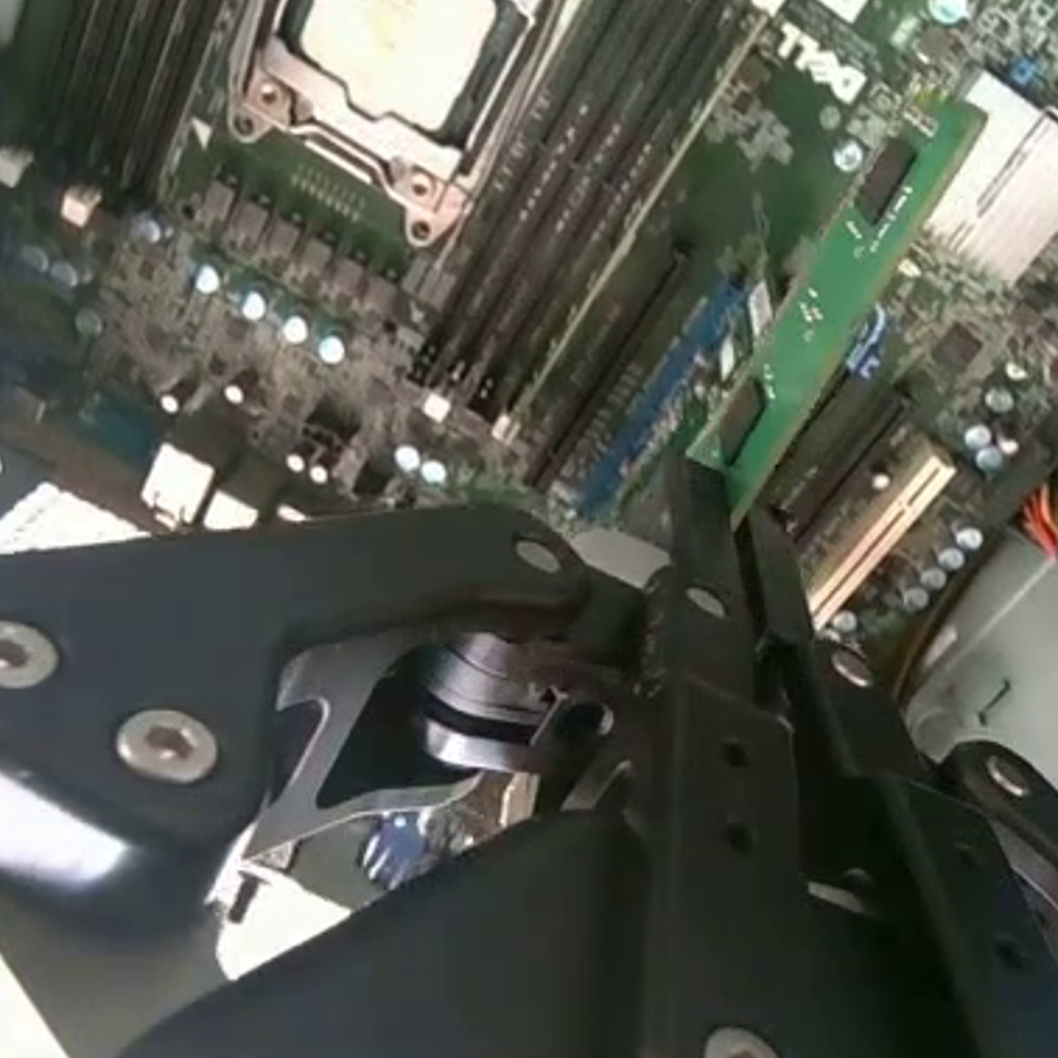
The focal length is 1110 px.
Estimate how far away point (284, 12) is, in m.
0.293
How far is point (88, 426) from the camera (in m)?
0.357
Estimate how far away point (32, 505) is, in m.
0.326
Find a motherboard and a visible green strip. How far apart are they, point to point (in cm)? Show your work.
Motherboard: at (376, 214), depth ≈ 32.4 cm
Visible green strip: at (855, 261), depth ≈ 16.0 cm
Gap in the image plane ≈ 12.5 cm
Depth gap = 32.4 − 16.0 = 16.4 cm
Distance = √(gap in the image plane² + depth gap²) = √(12.5² + 16.4²) = 20.6 cm
